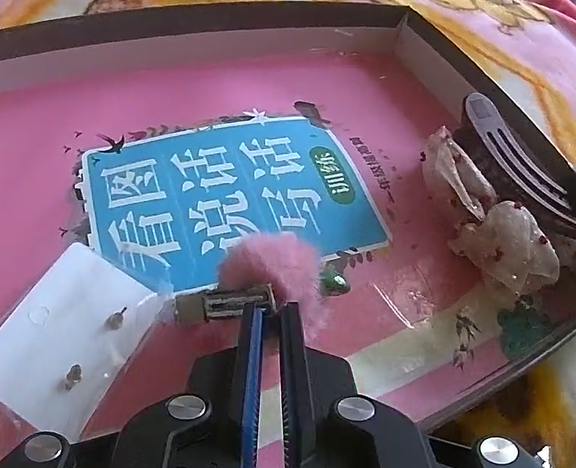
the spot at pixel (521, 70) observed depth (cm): 34.2
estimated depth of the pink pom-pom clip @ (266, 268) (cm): 13.2
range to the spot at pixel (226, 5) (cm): 23.6
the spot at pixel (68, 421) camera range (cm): 11.9
